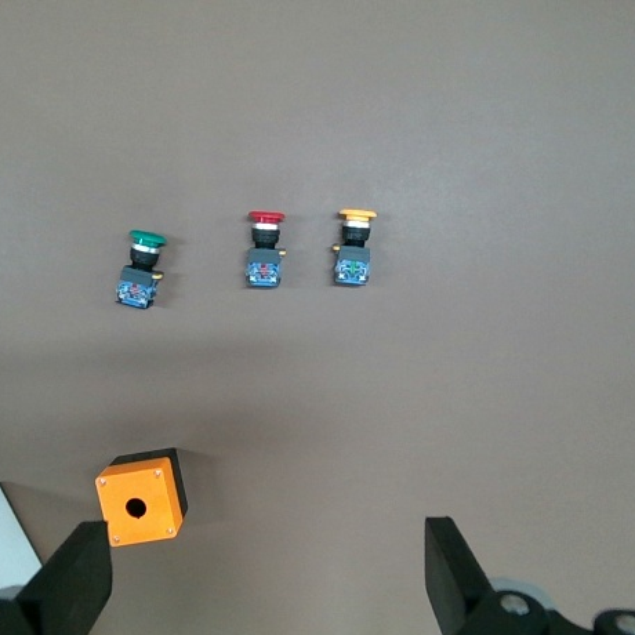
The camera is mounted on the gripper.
The side-to-side move that centers the gripper on the orange box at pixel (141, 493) is 15.5 cm left.
Only counting the approach direction, the orange box is forward of the fingertip plane by 38.1 cm.
